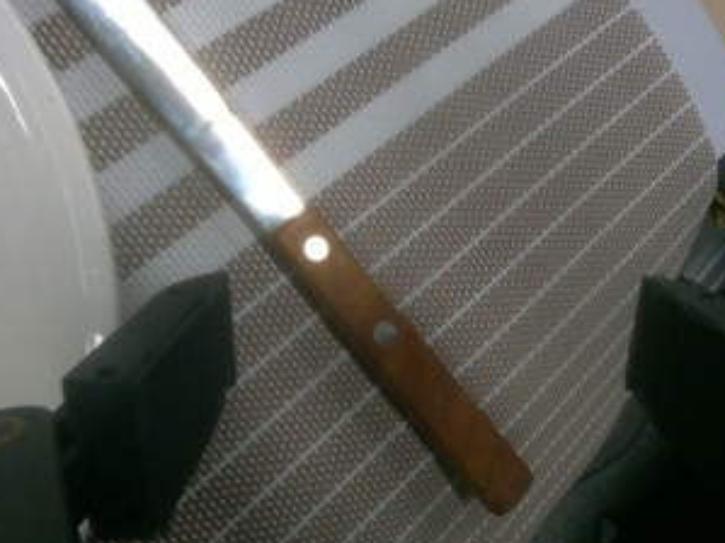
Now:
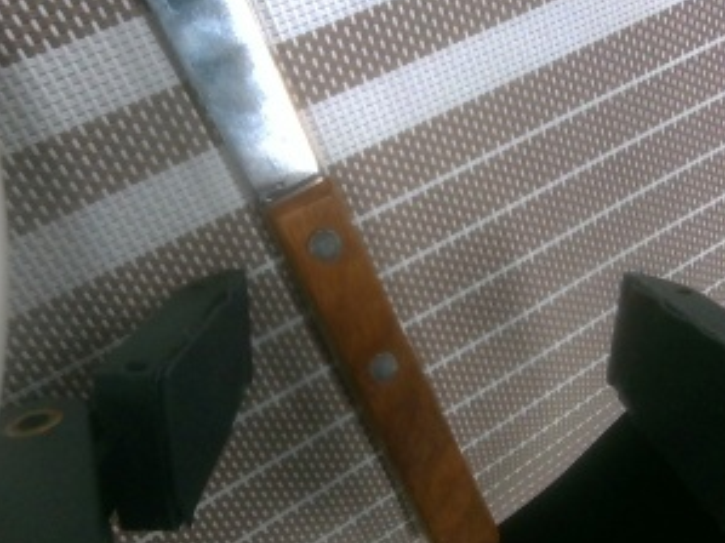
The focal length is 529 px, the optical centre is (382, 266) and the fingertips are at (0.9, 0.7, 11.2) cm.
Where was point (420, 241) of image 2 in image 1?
[392, 240]
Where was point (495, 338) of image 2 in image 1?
[476, 304]
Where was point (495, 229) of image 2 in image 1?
[448, 219]
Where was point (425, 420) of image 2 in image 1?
[432, 374]
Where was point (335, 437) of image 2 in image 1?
[368, 410]
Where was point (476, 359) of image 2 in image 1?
[466, 326]
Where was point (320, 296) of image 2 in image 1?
[324, 291]
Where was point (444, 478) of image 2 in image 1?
[464, 422]
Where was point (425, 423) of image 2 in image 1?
[432, 375]
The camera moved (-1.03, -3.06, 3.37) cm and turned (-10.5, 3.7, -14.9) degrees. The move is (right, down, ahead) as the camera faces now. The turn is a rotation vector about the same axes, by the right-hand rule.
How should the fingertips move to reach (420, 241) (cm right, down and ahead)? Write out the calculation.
In image 1: (392, 240)
Lens distortion: small
Without the rotation = (392, 240) rotated by (10.5, -3.7, 14.9) degrees = (377, 141)
Disparity in y = 141 - 241 = -100 px
Pixels from centre = 141 - 266 = -125 px
Depth = (focal length · move down - pixels from centre · move ahead) / disparity = (529 · (-3.06) - (-125) · 3.37) / (-100) = (-1618.74 - (-421.25)) / (-100) = -1197.49 / (-100) = 12.0 cm
Right of the camera = (x - centre x) · depth / focal length = (420 - 382) · 12.0 / 529 = 0.9 cm
Down from the camera = (y - centre y) · depth / focal length = (241 - 266) · 12.0 / 529 = -0.6 cm
Offset = (right, down, depth) - fingertips = (0.9, -0.6, 12.0) - (0.9, 0.7, 11.2) = (0.0, -1.3, 0.8) cm
Would closing now pinch that exact spot? maybe
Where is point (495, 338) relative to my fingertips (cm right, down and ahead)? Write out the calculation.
In image 1: (476, 304)
Lens distortion: small
Without the rotation = (476, 304) rotated by (10.5, -3.7, 14.9) degrees = (441, 226)
Disparity in y = 226 - 338 = -112 px
Pixels from centre = 226 - 266 = -40 px
Depth = (focal length · move down - pixels from centre · move ahead) / disparity = (529 · (-3.06) - (-40) · 3.37) / (-112) = (-1618.74 - (-134.8)) / (-112) = -1483.94 / (-112) = 13.2 cm
Right of the camera = (x - centre x) · depth / focal length = (495 - 382) · 13.2 / 529 = 2.8 cm
Down from the camera = (y - centre y) · depth / focal length = (338 - 266) · 13.2 / 529 = 1.8 cm
Offset = (right, down, depth) - fingertips = (2.8, 1.8, 13.2) - (0.9, 0.7, 11.2) = (1.9, 1.1, 2.0) cm
Would closing now pinch that exact spot? no
